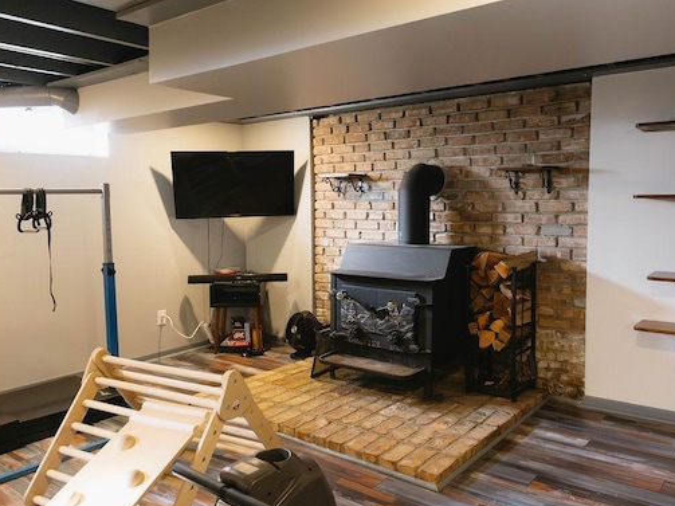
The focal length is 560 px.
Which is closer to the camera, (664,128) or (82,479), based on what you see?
(82,479)

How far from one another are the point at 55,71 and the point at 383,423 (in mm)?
3095

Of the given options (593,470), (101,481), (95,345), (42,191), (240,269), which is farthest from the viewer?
(240,269)

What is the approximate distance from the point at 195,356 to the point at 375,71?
11.0 feet

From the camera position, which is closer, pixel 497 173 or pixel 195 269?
pixel 497 173

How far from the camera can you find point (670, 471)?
2.73m

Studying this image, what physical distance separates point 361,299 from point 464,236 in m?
0.92

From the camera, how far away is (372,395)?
379 cm

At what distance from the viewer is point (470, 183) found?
4.06 metres

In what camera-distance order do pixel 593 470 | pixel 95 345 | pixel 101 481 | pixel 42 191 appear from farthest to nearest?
pixel 95 345 > pixel 42 191 > pixel 593 470 > pixel 101 481

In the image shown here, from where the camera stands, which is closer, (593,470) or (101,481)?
(101,481)

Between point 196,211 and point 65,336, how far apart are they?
4.69ft

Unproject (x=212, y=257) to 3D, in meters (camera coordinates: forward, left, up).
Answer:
(5.51, 1.20, -0.04)

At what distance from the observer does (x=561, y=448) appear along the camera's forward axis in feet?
9.95

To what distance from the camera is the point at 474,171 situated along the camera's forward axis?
403cm

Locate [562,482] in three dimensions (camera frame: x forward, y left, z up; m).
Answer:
(2.69, -1.10, -1.12)

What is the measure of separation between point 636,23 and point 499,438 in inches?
89.4

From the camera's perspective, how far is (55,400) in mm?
3792

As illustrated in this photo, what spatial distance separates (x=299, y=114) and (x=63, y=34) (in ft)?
7.27

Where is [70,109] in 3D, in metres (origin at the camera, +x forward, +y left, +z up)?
(4.12, 1.91, 1.03)

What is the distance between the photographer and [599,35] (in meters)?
2.10

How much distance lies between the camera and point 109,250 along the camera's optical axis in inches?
143

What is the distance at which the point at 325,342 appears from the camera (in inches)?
166
